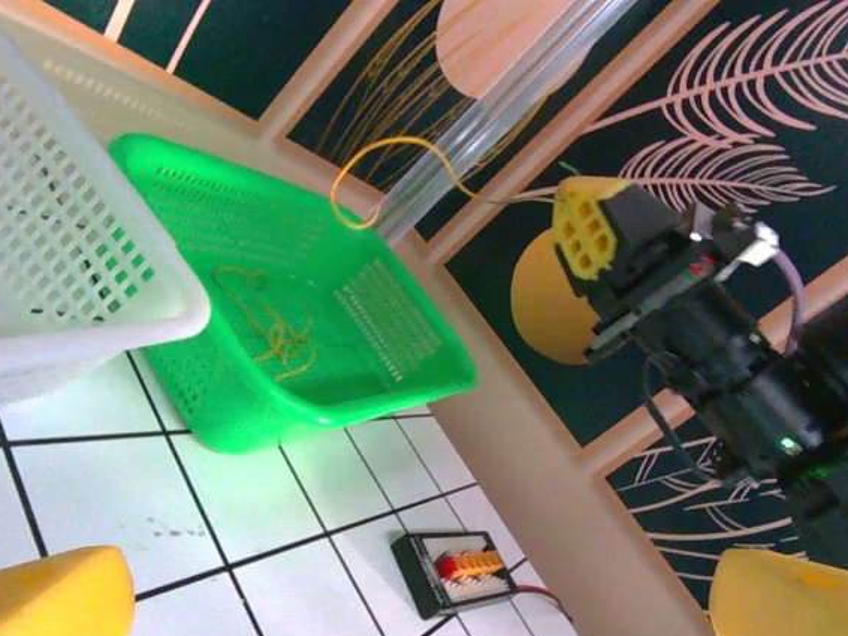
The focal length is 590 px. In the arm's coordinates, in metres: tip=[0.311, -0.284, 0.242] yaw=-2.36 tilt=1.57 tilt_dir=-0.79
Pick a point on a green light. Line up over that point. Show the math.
Green light: at (791, 445)
Where the gripper would land: below the image
Offset right in the image: about 0.216 m
Offset up in the image: about 0.193 m
Image right, in the arm's axes = (cos(yaw), sin(yaw)) = (cos(-2.36), sin(-2.36)) = (-0.710, -0.704)
Image up, in the arm's axes = (-sin(yaw), cos(yaw)) = (0.704, -0.710)
Move = offset right * image right + offset up * image up = 0.216 * (-0.710, -0.704) + 0.193 * (0.704, -0.710) = (-0.017, -0.289) m
Goal = tip + move = (0.311, -0.284) + (-0.017, -0.289) = (0.294, -0.573) m
Length of the move = sqrt((-0.017)^2 + (-0.289)^2) = 0.289 m
Lined up before moving (within 0.02 m)? 0.289 >= 0.02, so no
